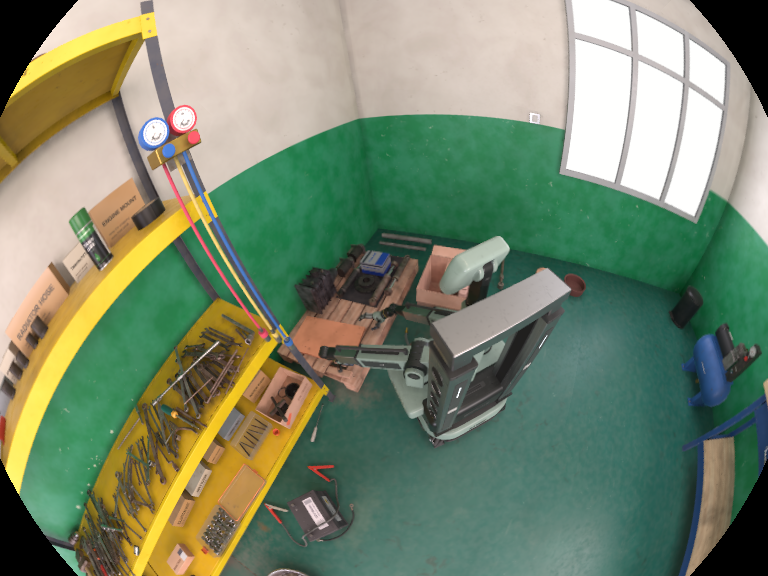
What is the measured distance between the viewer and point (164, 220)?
46.4cm

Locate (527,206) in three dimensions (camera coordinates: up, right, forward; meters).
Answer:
(0.725, 1.277, 1.925)

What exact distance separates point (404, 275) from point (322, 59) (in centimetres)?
187.4

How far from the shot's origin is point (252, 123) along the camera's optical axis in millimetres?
1062

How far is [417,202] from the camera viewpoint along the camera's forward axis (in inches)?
94.34

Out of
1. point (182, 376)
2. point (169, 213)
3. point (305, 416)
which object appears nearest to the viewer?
point (169, 213)

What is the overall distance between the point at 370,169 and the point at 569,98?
1.93 metres

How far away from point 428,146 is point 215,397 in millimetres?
2268

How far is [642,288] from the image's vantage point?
1.65m

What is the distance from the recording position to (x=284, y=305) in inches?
66.44

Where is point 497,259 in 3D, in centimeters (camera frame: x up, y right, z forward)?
(7.9, 31.3, 64.8)

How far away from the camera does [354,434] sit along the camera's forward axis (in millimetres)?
1307

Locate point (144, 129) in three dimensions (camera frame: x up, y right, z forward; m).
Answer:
(0.332, -0.501, 0.280)

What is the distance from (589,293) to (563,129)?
4.645 ft

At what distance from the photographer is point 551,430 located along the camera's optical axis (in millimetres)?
1106

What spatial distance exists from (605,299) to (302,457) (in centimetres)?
268.2

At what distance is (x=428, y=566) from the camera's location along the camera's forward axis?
694 millimetres

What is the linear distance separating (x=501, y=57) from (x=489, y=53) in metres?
0.09

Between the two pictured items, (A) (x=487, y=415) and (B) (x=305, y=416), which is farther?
(B) (x=305, y=416)

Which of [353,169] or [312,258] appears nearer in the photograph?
[312,258]

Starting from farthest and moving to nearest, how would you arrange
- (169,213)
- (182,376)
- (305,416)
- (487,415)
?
(305,416) > (487,415) > (182,376) > (169,213)

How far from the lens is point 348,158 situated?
1.99 metres
